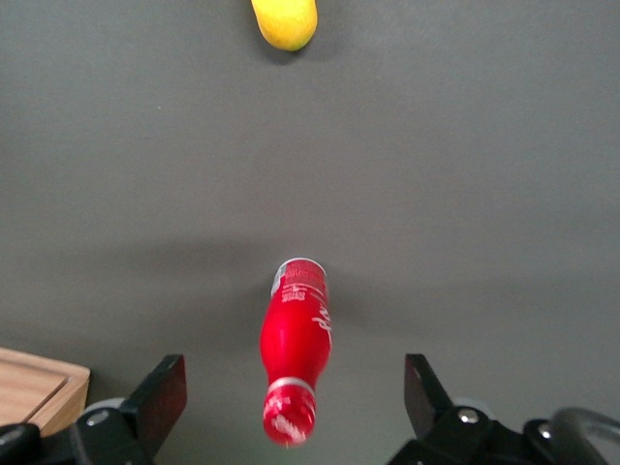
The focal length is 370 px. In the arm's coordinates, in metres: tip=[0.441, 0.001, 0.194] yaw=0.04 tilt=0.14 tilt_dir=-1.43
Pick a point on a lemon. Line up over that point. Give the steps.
Lemon: pixel (284, 20)
Going straight down, the gripper lands at: (301, 234)
Offset right in the image ~ -0.006 m
Offset up in the image ~ 0.170 m
Image right, in the arm's axes = (cos(yaw), sin(yaw)) = (cos(0.04), sin(0.04)) = (0.999, 0.040)
Image up, in the arm's axes = (-sin(yaw), cos(yaw)) = (-0.040, 0.999)
Move = offset right * image right + offset up * image up = -0.006 * (0.999, 0.040) + 0.170 * (-0.040, 0.999) = (-0.013, 0.170) m
Target = tip + move = (0.441, 0.001) + (-0.013, 0.170) = (0.428, 0.171) m
Distance to move = sqrt((-0.013)**2 + 0.170**2) = 0.170 m
Lined up before the move (within 0.02 m)? 0.170 >= 0.02, so no
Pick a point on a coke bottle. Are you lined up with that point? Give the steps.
Coke bottle: pixel (295, 350)
Going straight down, the gripper lands at: (301, 234)
Offset right in the image ~ -0.001 m
Offset up in the image ~ -0.027 m
Image right, in the arm's axes = (cos(yaw), sin(yaw)) = (cos(0.04), sin(0.04)) = (0.999, 0.040)
Image up, in the arm's axes = (-sin(yaw), cos(yaw)) = (-0.040, 0.999)
Move = offset right * image right + offset up * image up = -0.001 * (0.999, 0.040) + (-0.027) * (-0.040, 0.999) = (0.000, -0.027) m
Target = tip + move = (0.441, 0.001) + (0.000, -0.027) = (0.441, -0.026) m
Distance to move = sqrt(0.000**2 + (-0.027)**2) = 0.027 m
Lined up (within 0.02 m)? 0.027 >= 0.02, so no
